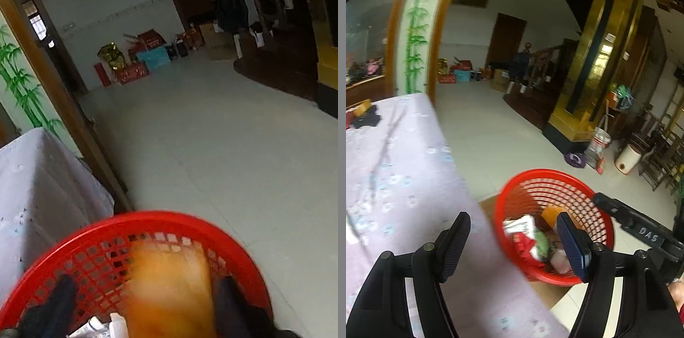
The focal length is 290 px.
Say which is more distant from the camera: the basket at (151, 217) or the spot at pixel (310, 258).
The spot at pixel (310, 258).
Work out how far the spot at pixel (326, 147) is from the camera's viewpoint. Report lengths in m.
1.445 meters.
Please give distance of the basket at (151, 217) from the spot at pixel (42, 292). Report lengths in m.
0.118 meters.
